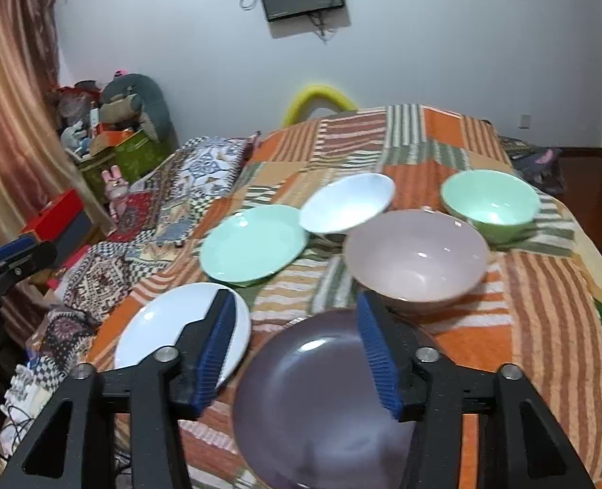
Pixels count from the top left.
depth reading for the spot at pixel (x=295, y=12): 1.10 metres
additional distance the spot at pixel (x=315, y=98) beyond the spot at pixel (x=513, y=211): 1.12 metres
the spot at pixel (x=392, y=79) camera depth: 1.34 metres
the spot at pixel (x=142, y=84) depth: 1.38 metres
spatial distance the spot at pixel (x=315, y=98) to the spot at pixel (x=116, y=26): 1.38 metres
